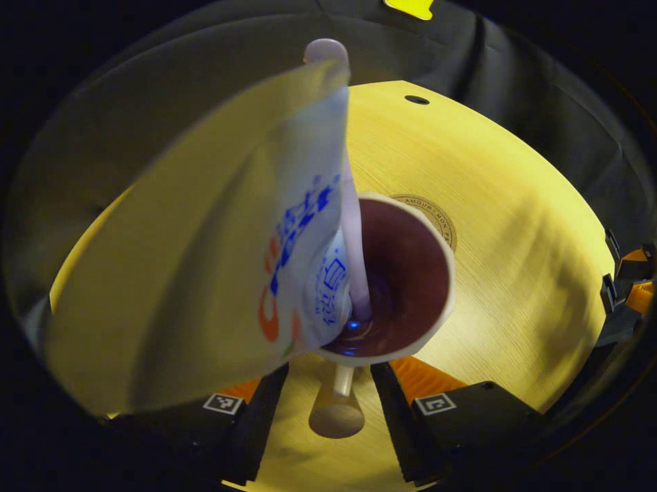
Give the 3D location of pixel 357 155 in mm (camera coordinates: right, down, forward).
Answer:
(35, -124, 243)

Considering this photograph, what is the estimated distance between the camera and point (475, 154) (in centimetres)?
25.2

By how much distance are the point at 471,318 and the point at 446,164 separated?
21.3 cm

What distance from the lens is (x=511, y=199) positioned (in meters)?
0.214

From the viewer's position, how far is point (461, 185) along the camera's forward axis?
0.731 feet

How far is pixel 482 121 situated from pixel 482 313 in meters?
0.442

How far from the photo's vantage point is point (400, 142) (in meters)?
0.256

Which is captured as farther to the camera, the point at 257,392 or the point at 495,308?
the point at 495,308

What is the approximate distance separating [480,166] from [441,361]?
0.287m

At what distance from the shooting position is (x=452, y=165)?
9.38 inches

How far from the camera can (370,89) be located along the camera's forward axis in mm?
337

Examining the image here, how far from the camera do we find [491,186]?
223mm

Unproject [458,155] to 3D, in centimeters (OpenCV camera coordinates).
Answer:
(18.5, -14.9, 24.8)

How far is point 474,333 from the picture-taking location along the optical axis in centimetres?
14.7

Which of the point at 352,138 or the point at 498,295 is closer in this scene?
the point at 498,295

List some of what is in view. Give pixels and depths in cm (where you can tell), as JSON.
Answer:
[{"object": "cup", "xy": [399, 279]}, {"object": "coaster", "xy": [434, 214], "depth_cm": 20.4}, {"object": "toothpaste", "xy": [297, 225]}]

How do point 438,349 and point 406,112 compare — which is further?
point 406,112

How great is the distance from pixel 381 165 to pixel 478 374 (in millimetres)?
270
